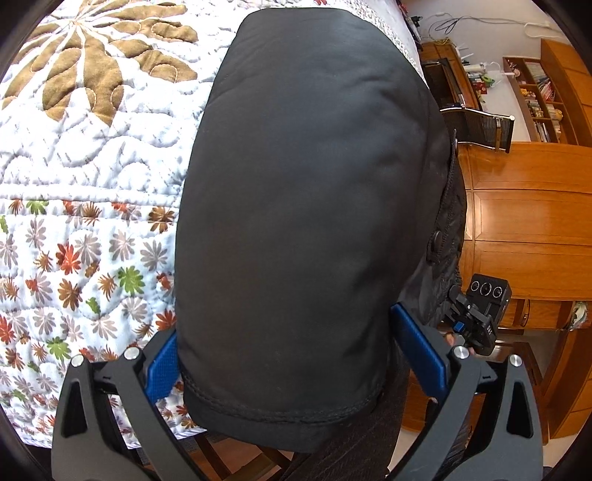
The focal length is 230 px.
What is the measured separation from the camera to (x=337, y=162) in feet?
0.244

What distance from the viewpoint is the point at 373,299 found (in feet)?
0.281

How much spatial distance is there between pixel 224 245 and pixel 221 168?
1.12 inches

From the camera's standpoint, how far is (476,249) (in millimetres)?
1268

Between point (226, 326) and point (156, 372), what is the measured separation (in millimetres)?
37

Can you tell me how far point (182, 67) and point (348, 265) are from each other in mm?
143

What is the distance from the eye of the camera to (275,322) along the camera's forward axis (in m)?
0.072

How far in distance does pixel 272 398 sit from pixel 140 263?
0.081 meters

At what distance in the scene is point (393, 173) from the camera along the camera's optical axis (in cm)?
8.4

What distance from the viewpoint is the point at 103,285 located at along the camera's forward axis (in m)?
0.073

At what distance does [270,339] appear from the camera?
0.072 m

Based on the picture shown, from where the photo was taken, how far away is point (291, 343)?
2.87 inches

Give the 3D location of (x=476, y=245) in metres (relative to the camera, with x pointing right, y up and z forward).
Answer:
(1.283, -0.009, 1.268)

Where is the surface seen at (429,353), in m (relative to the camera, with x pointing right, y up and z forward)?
(0.052, -0.043, 0.070)
